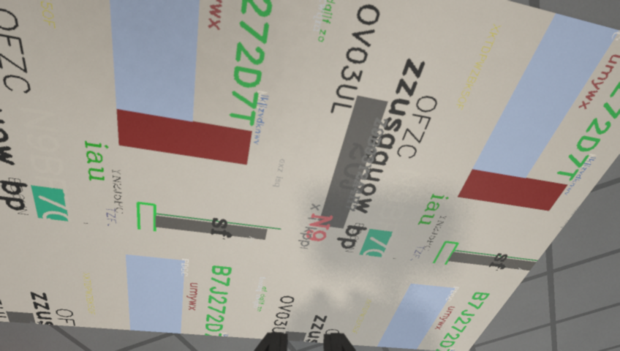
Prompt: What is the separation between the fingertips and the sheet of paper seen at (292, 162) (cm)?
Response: 7.3

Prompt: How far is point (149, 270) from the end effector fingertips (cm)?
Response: 11.1

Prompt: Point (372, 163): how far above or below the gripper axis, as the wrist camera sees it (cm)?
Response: up by 3.7

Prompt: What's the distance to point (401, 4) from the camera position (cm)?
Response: 12.6

